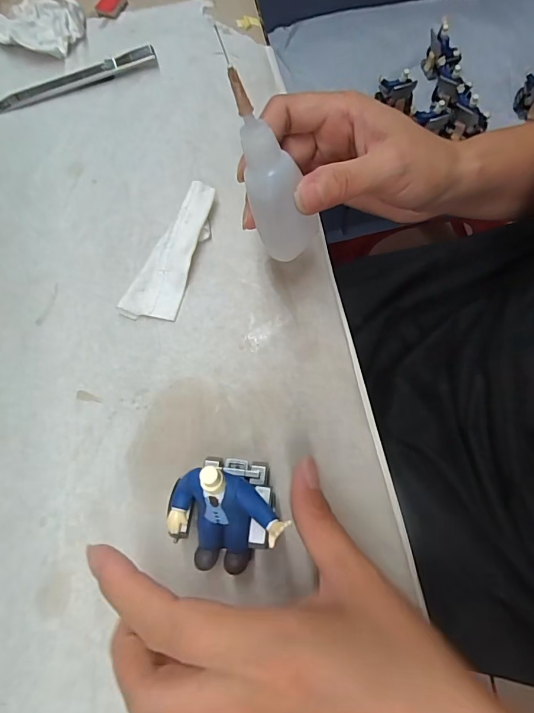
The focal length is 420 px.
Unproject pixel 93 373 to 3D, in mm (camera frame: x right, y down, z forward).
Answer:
(-100, 10, 246)

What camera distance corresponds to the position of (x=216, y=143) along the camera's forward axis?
0.942 ft

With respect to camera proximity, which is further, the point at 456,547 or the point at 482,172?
the point at 456,547

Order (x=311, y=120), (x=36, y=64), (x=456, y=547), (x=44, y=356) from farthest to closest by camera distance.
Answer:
(x=36, y=64)
(x=456, y=547)
(x=44, y=356)
(x=311, y=120)

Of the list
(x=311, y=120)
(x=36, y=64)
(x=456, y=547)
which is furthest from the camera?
(x=36, y=64)

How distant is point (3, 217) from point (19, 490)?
0.589 ft

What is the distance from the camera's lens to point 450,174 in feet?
0.711

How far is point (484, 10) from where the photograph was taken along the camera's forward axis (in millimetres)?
636

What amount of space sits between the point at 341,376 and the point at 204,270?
0.349 ft

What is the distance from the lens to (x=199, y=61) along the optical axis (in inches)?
12.32

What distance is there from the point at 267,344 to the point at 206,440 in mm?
63

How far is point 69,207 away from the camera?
283 mm

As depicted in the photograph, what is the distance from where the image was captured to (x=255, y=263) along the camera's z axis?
0.257 metres

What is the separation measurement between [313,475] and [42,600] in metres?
0.150

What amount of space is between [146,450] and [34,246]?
156mm

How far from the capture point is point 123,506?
223 mm

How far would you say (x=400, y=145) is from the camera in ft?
0.661

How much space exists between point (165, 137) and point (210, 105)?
0.041 metres

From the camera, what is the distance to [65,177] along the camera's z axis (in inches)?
11.48

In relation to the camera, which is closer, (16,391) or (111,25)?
(16,391)

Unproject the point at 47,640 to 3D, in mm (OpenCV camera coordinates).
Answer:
(-104, 135, 208)

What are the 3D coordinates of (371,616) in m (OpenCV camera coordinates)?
(0.037, 0.091, 0.148)
